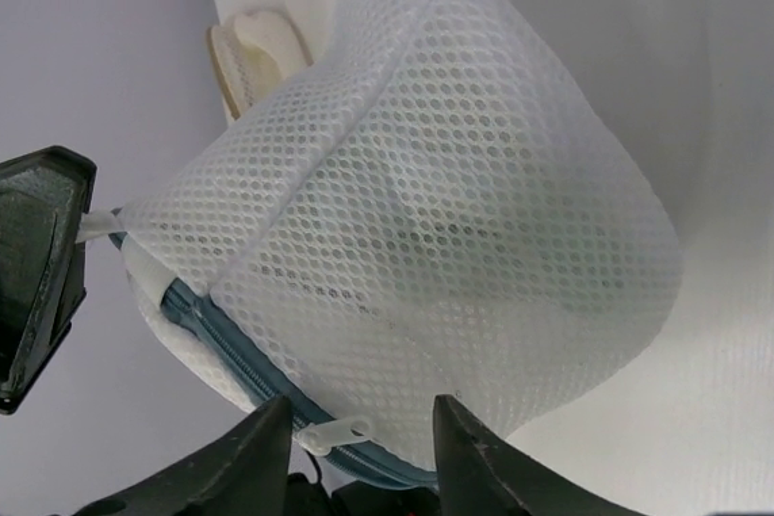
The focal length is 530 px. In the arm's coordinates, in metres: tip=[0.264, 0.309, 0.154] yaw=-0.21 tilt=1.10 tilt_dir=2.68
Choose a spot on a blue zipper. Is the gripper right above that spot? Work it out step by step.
Blue zipper: at (364, 461)
Spot straight below the gripper: (422, 379)
Gap right in the image ≈ 0.001 m
Gap up in the image ≈ -0.025 m
Image right, in the arm's axes = (cos(yaw), sin(yaw)) = (cos(-0.21), sin(-0.21)) = (0.978, -0.208)
Image up, in the arm's axes = (-sin(yaw), cos(yaw)) = (0.208, 0.978)
Move = gap right * image right + gap up * image up = 0.001 * (0.978, -0.208) + (-0.025) * (0.208, 0.978) = (-0.004, -0.025) m
Target = tip + move = (0.264, 0.309) + (-0.004, -0.025) = (0.260, 0.284) m
Distance to move = sqrt((-0.004)^2 + (-0.025)^2) = 0.025 m
Lined up (within 0.02 m)? 0.025 >= 0.02, so no
